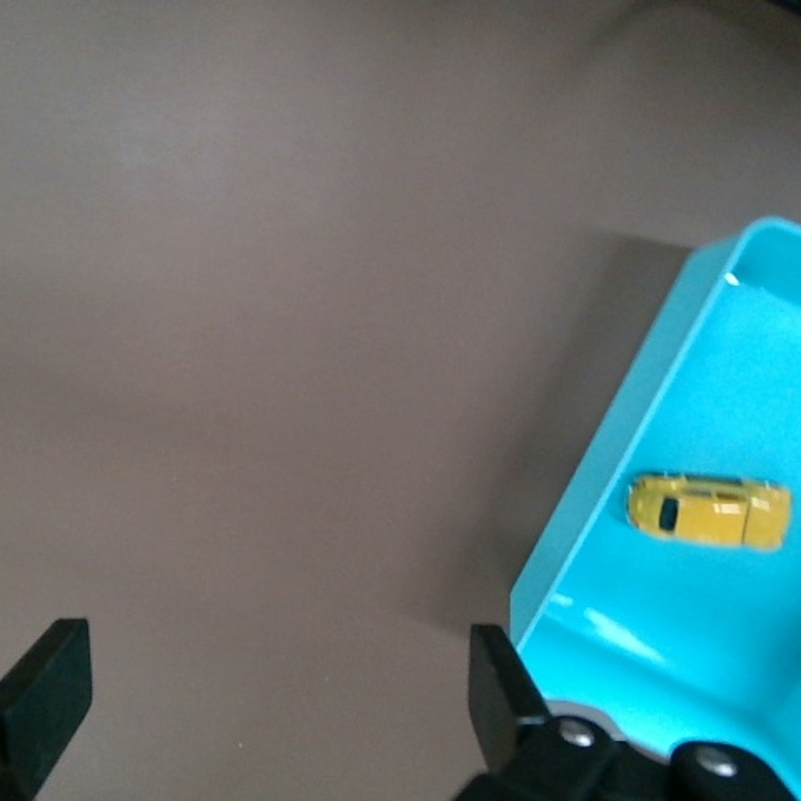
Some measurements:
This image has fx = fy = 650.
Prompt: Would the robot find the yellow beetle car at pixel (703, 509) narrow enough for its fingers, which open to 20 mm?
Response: nope

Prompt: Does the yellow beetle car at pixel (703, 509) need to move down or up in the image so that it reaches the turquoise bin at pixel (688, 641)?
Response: down

